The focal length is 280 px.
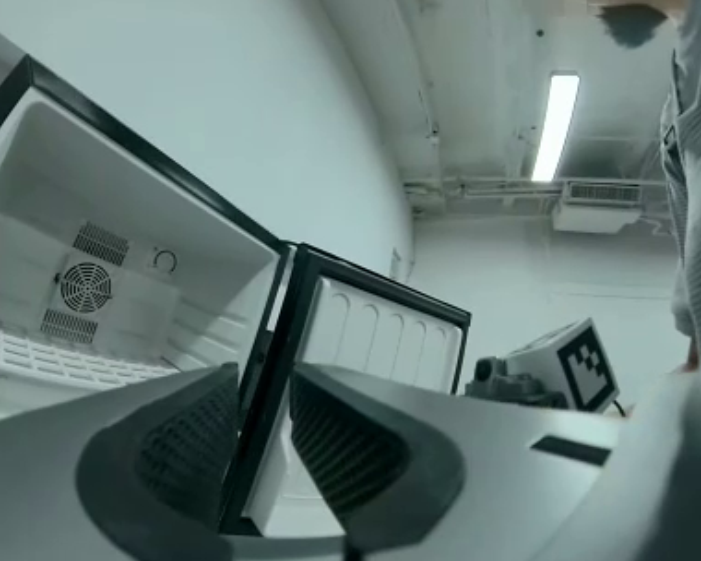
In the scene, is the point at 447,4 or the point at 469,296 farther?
the point at 469,296

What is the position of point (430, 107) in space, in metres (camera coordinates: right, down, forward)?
(0.764, -1.423, 2.174)

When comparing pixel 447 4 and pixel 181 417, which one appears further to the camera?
pixel 447 4

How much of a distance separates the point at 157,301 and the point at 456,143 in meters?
3.051

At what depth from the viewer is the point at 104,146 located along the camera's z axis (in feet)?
0.549

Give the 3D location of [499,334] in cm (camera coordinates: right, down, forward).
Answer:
(168.8, 63.9, 323.4)

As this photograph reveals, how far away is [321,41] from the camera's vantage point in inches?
53.85

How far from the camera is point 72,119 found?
0.131 meters

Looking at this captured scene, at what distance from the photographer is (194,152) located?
2.526 feet

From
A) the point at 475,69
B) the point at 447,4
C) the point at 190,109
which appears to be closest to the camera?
the point at 190,109

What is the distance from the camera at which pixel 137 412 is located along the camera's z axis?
2.56 inches

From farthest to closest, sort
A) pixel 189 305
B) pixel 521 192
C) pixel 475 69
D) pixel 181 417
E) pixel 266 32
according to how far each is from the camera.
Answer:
pixel 521 192 > pixel 475 69 > pixel 266 32 > pixel 189 305 > pixel 181 417

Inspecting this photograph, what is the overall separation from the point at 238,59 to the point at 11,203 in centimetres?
104.5

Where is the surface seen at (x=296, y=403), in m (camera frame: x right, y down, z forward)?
(-0.020, 0.050, 0.111)

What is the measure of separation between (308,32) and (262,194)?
1.086 metres

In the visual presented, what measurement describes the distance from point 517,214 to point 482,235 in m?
0.537

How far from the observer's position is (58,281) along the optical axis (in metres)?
0.268

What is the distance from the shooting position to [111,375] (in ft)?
0.860

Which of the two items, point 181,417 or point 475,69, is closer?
point 181,417

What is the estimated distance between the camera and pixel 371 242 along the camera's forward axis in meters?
2.409

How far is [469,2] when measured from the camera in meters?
1.370

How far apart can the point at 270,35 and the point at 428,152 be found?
2031mm

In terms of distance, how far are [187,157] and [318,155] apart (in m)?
0.876
